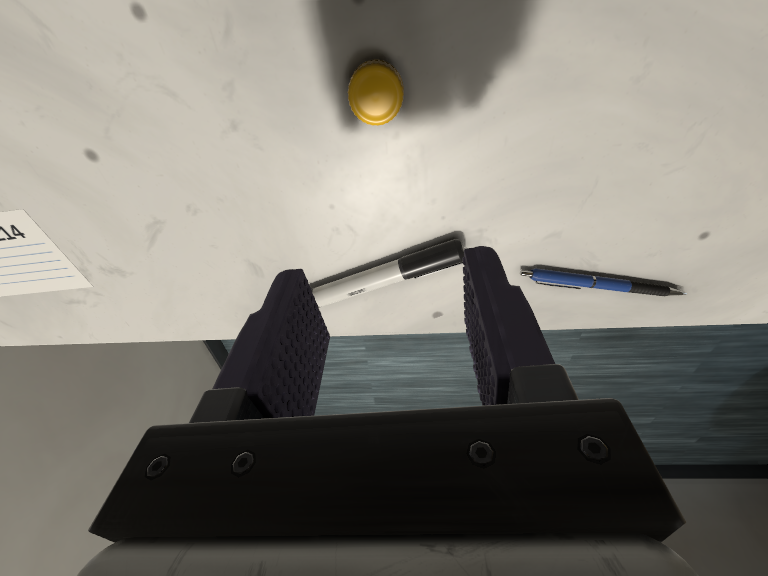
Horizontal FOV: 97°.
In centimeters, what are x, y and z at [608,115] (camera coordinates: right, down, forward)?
(13.3, -10.2, 20.1)

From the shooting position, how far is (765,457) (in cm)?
204.0

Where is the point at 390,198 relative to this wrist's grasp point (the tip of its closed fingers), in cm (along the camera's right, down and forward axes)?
(0.3, -6.7, 10.8)

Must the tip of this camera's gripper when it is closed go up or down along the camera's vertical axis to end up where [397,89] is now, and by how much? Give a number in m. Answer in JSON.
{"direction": "up", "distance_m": 0.111}

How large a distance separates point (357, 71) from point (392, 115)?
0.093 ft

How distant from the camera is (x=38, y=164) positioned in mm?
230

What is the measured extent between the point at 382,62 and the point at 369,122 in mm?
30

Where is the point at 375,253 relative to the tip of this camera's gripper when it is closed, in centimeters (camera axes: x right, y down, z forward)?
(-0.9, -3.1, 13.8)

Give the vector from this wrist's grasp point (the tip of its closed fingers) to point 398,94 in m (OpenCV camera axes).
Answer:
(0.006, -0.109, 0.054)

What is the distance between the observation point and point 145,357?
3.515 ft

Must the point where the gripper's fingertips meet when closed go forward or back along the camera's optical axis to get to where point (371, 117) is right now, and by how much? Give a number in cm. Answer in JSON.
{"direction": "forward", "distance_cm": 6.3}

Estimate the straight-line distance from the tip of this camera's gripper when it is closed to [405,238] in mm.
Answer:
136

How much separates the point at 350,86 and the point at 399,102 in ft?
0.091

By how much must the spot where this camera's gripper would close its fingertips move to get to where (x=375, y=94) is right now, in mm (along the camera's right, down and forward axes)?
(-7, -110, 55)

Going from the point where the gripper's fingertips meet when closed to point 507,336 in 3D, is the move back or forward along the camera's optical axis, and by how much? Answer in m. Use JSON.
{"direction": "back", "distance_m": 0.049}

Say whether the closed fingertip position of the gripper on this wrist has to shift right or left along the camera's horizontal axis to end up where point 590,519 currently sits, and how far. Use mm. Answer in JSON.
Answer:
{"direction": "right", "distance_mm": 27}

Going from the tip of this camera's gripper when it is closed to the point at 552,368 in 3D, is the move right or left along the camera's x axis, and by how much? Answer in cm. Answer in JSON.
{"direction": "right", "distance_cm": 3.4}

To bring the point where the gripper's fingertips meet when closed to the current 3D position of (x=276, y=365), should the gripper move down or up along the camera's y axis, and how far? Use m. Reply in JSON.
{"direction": "down", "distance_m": 0.018}

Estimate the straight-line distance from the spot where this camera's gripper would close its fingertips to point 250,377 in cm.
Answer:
6.0

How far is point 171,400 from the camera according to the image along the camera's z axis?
117.9cm
